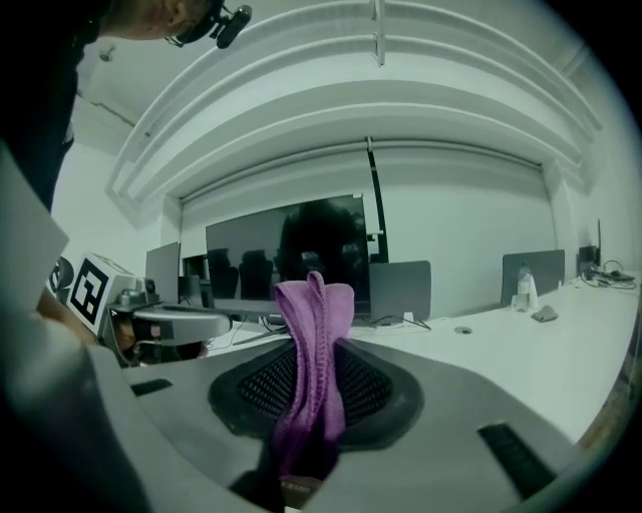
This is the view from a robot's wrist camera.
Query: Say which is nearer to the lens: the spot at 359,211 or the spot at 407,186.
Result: spot at 359,211
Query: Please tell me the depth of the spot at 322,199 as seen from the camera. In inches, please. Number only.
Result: 16.8
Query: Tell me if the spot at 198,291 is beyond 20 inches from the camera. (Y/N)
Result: Y
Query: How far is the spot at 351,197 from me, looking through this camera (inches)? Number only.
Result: 16.1
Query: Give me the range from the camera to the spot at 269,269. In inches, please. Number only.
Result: 18.7
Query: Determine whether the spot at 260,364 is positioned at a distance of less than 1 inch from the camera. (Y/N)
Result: N
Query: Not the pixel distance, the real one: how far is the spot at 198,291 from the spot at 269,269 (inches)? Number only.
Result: 23.8
